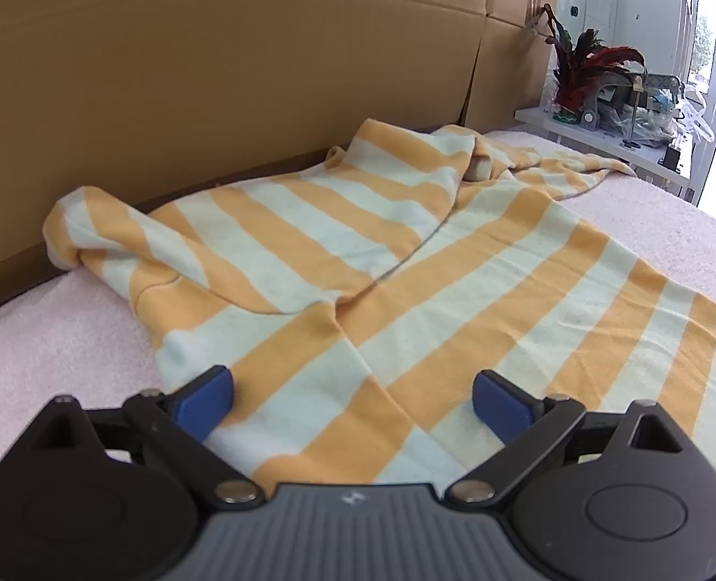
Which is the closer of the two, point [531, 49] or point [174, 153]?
Between point [531, 49] and point [174, 153], the one that comes first in depth is point [174, 153].

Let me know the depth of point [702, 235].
Point [702, 235] appears at a camera distance of 285 mm.

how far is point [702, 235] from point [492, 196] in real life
From point [492, 196] to point [702, 235] it is 241 mm.

